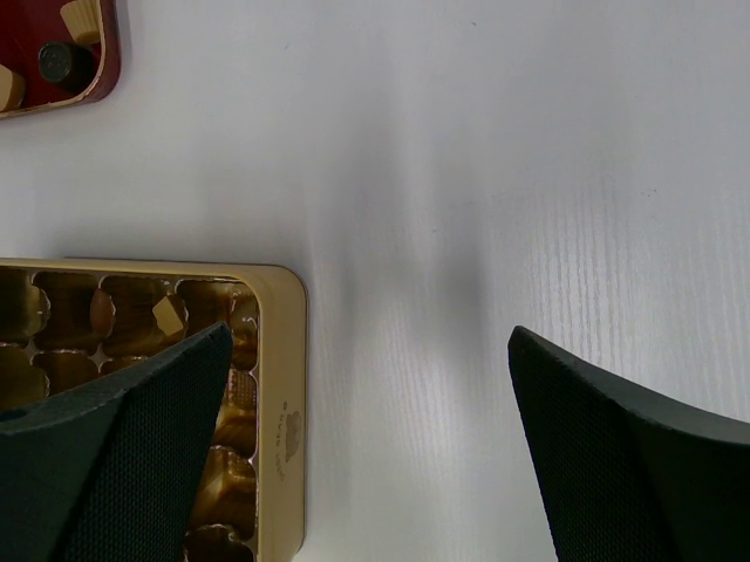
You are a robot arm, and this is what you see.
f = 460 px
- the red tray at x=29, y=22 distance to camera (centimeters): 28.2
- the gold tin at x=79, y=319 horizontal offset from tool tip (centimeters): 16.7 left
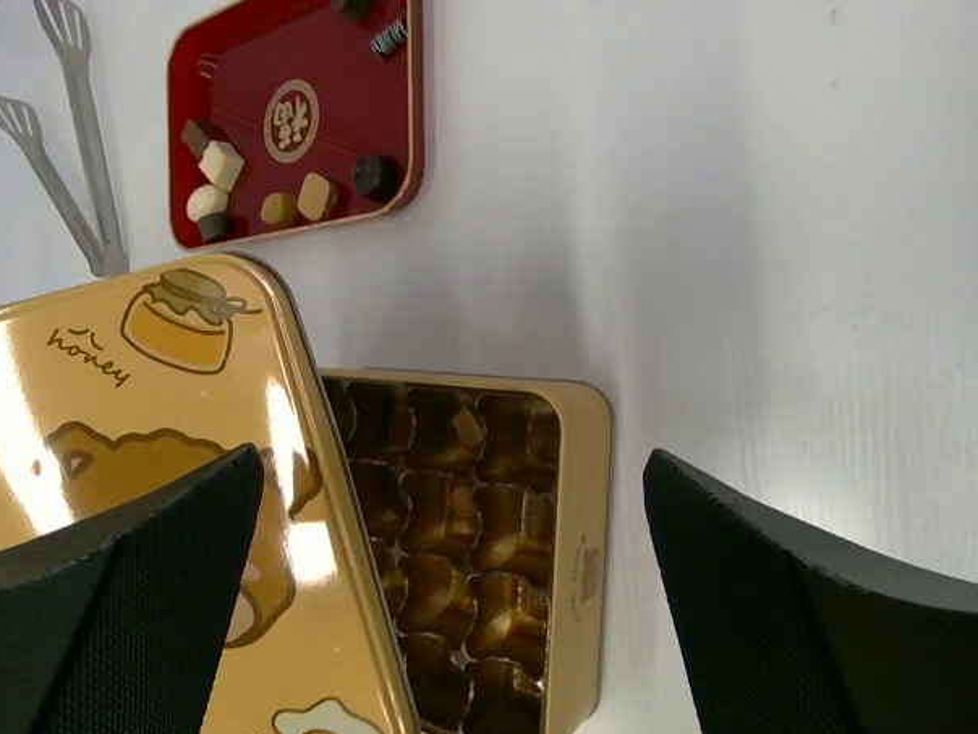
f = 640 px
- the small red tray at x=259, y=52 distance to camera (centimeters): 44.8
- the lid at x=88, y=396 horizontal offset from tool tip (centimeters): 10.4 left
